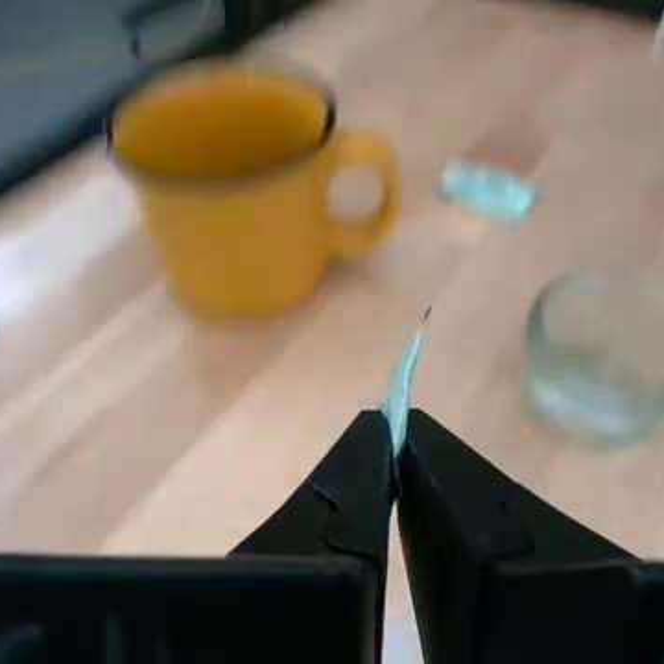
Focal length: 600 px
Query: With a gradient filter shading the upper part of the frame, which of the cup or the yellow mug receives heavier shading?
Result: the yellow mug
Query: Printing this photo line by line beginning at the top, would the cup start printing earlier than the yellow mug?
Result: no
Query: Tapping the cup on its left edge sends it which way, away from the centre or toward the centre of the image?
Result: away from the centre
Query: Which way must the camera pan, left or right, for the cup to arrive at the middle of the frame?
Result: right
